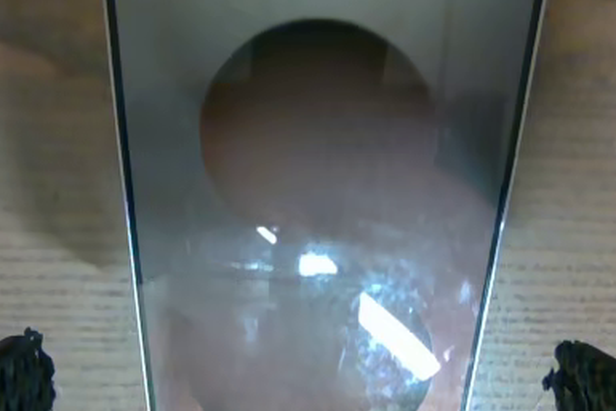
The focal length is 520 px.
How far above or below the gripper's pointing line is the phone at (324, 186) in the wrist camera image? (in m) up by 0.027
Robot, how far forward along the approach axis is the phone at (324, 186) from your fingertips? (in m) 0.022
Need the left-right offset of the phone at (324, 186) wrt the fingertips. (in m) right by 0.003
